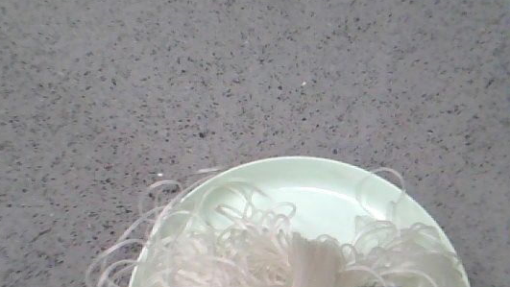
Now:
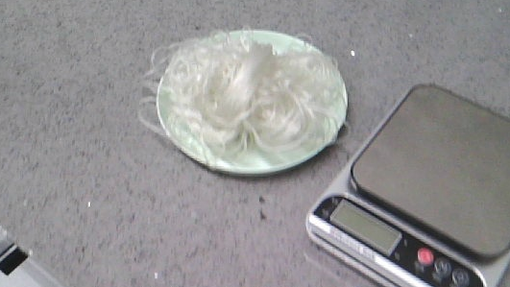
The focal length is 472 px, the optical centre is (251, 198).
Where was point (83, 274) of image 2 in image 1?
out of view
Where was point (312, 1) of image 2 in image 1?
[395, 72]
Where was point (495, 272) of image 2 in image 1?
out of view
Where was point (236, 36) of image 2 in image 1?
[266, 168]
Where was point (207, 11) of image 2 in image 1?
[220, 98]
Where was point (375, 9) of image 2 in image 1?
[507, 85]
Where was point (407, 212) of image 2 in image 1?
out of view
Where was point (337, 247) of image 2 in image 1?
out of view
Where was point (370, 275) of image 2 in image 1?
out of view
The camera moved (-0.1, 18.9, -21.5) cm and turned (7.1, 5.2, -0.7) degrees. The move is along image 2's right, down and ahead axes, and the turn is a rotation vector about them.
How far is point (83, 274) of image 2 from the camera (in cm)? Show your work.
In image 1: out of view, so can't triangulate
Depth by eye ≈ 38.4 cm
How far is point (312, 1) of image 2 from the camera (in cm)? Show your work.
In image 1: (395, 72)
Lens distortion: small
Without the rotation = (395, 72) rotated by (-7.1, -5.2, 0.7) degrees = (348, 137)
Disparity in y = 137 - 1 = 136 px
Pixels from centre = 137 - 198 = -61 px
Depth = (focal length * move down - pixels from centre * move ahead) / disparity = (472 * 18.9 - (-61) * (-21.5)) / 136 = (8920.8 - 1311.5) / 136 = 7609.3 / 136 = 56.0 cm
